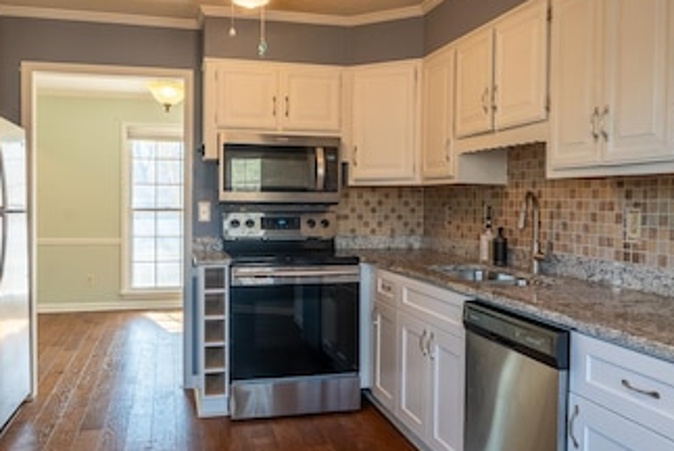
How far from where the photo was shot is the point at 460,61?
3.16 meters

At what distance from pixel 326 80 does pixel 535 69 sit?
5.15 feet

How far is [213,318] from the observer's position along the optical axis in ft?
11.2

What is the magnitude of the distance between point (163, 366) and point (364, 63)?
105 inches

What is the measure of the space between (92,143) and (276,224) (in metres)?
3.62

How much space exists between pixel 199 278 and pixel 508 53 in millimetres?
2062

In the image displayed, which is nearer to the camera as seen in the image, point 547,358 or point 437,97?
point 547,358

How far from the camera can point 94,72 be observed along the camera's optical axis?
12.4 ft

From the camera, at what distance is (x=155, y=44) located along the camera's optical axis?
12.6 feet

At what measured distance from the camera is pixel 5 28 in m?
3.61

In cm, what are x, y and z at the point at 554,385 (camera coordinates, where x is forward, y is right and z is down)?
(186, 67, 49)

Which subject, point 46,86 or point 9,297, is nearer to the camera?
point 9,297

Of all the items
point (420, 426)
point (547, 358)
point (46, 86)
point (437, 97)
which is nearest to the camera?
point (547, 358)

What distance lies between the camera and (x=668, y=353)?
1.46 m

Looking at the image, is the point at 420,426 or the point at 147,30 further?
the point at 147,30

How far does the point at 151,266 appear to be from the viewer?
6818mm

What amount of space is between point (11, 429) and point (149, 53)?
7.88 ft

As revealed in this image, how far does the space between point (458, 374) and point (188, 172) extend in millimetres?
2240

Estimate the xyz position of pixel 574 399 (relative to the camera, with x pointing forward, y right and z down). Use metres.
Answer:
(1.81, 0.72, 0.52)

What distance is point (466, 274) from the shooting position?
3.06 meters

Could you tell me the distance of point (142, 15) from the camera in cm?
378

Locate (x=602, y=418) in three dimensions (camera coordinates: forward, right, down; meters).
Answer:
(1.71, 0.75, 0.55)

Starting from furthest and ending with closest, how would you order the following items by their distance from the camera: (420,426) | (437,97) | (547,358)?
(437,97)
(420,426)
(547,358)
